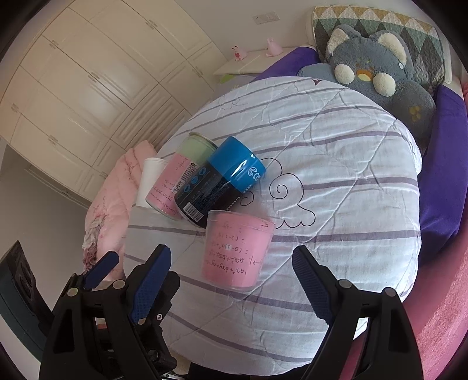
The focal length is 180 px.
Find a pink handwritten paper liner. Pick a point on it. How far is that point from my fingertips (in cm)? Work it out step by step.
Where the fingertips would meet: pixel (231, 250), depth: about 12.9 cm
Pink handwritten paper liner: pixel (237, 251), depth: about 15.1 cm
Ahead = object depth - fingertip depth = 15.1 - 12.9 = 2.2 cm
Right of the fingertips: about 0.5 cm
Down from the fingertips: about 0.7 cm
Straight-line distance = sqrt(ahead^2 + right^2 + down^2) = sqrt(2.2^2 + 0.5^2 + 0.7^2) = 2.4 cm
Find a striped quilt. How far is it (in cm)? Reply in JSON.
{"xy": [336, 181], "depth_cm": 17.5}
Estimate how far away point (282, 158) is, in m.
0.233
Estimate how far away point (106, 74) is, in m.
1.167
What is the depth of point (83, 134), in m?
1.365
